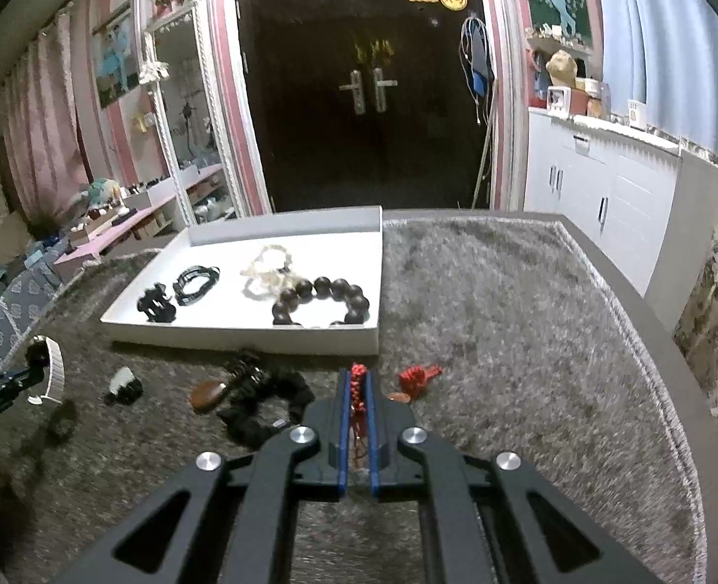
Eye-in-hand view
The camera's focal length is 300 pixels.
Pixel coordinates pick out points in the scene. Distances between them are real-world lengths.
Between the spot at pixel column 207, row 425 and the spot at pixel column 121, row 143, the distance is 210.5 centimeters.
The spot at pixel column 207, row 425 has a depth from the camera of 19.9 centimeters.
From where the picture was taken, the spot at pixel column 476, row 350 is about 23.8 centimeters away.
Of the spot at pixel column 311, row 278 and the spot at pixel column 121, row 143, the one nearer the lens is the spot at pixel column 311, row 278.
The spot at pixel column 490, row 153 lies at roughly 156.9 centimeters from the camera.
